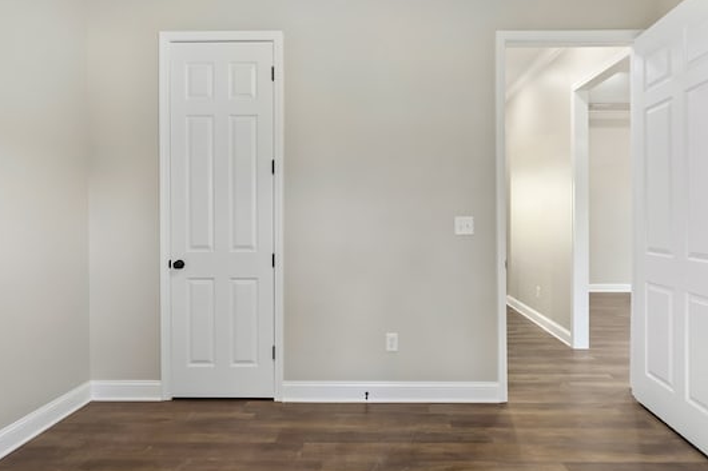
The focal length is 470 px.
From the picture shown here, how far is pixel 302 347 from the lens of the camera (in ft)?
10.4

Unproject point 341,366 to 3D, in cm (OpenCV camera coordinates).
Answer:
(-8, 88, 317)

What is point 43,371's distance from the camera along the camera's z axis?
282 cm

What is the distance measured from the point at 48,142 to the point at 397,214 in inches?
85.5

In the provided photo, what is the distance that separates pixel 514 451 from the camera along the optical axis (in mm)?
2464

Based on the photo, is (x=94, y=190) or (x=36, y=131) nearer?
(x=36, y=131)

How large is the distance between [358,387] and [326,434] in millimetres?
513

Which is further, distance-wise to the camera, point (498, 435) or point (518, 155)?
point (518, 155)

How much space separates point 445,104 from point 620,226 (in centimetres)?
618

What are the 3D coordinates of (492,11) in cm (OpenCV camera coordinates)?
(92, -150, 302)

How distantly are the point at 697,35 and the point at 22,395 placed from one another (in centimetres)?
409

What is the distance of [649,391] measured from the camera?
2888mm

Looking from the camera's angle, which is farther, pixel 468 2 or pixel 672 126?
pixel 468 2

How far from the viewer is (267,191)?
3.13m

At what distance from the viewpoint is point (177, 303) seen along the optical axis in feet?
10.5

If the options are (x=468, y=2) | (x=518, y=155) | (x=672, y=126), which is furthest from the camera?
(x=518, y=155)

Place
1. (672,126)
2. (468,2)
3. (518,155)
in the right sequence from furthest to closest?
(518,155)
(468,2)
(672,126)

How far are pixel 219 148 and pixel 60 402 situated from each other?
1845 millimetres

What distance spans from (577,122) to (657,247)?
1.95 metres

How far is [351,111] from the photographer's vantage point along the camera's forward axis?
3.10 m

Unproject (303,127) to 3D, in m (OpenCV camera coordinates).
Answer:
(-0.34, -0.73, 3.11)

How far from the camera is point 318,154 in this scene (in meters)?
3.12

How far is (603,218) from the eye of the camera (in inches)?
307
